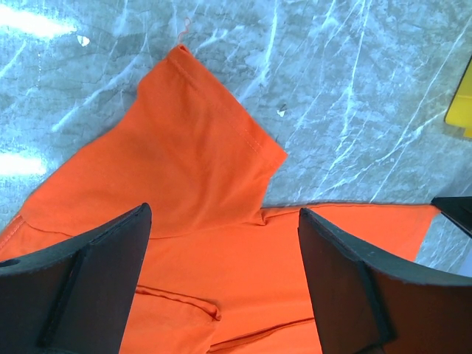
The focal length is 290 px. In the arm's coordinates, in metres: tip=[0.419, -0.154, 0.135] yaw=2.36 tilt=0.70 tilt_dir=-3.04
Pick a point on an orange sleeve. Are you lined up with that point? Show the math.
Orange sleeve: pixel (187, 153)
Where the gripper would land if it went straight down: (164, 155)
Error right in the image ≈ 0.021 m
Error up in the image ≈ 0.001 m
Image right, in the arm's axes = (cos(yaw), sin(yaw)) = (cos(2.36), sin(2.36)) = (-0.710, 0.704)
Image up, in the arm's axes = (-sin(yaw), cos(yaw)) = (-0.704, -0.710)
Move = error right × image right + error up × image up = 0.021 × (-0.710, 0.704) + 0.001 × (-0.704, -0.710) = (-0.016, 0.014) m
Goal = tip + move = (0.419, -0.154) + (-0.016, 0.014) = (0.403, -0.140) m
Length of the move = √((-0.016)² + 0.014²) = 0.021 m
Lined up (within 0.02 m)? 0.021 ≥ 0.02, so no
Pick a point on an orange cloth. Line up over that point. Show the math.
Orange cloth: pixel (222, 290)
Where the gripper would land if it went straight down: (164, 155)
Error right in the image ≈ 0.057 m
Error up in the image ≈ -0.173 m
Image right, in the arm's axes = (cos(yaw), sin(yaw)) = (cos(2.36), sin(2.36)) = (-0.710, 0.704)
Image up, in the arm's axes = (-sin(yaw), cos(yaw)) = (-0.704, -0.710)
Move = error right × image right + error up × image up = 0.057 × (-0.710, 0.704) + (-0.173) × (-0.704, -0.710) = (0.081, 0.163) m
Goal = tip + move = (0.419, -0.154) + (0.081, 0.163) = (0.500, 0.009) m
Length of the move = √(0.081² + 0.163²) = 0.182 m
Lined up to begin with (within 0.02 m)? 0.182 ≥ 0.02, so no
